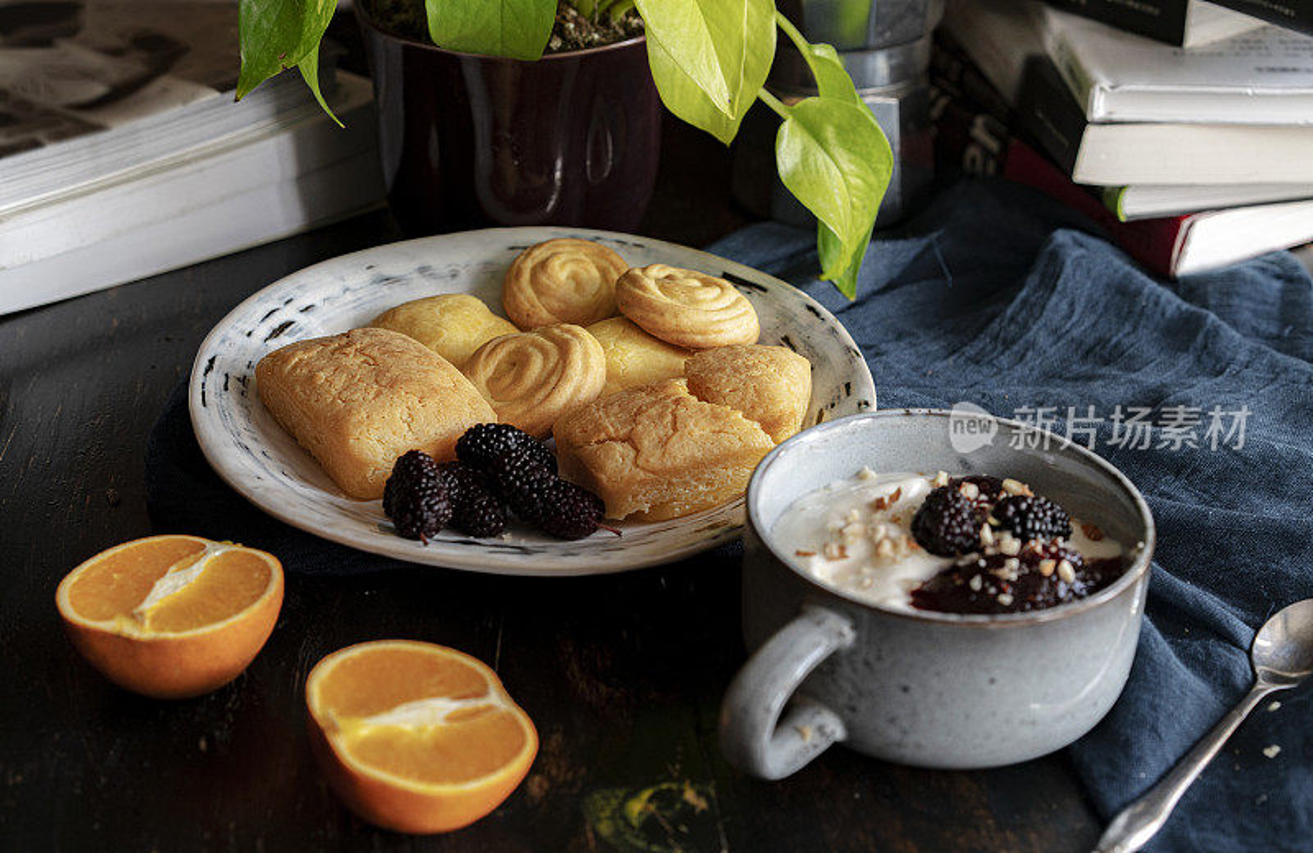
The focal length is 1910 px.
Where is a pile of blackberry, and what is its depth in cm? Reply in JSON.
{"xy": [489, 489], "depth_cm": 66.0}
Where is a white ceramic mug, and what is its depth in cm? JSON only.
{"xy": [924, 650], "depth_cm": 54.7}
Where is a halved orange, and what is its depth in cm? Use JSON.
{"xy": [416, 734], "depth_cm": 56.1}
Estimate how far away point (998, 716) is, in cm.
56.0
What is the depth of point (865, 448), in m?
0.641
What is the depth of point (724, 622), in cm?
64.7
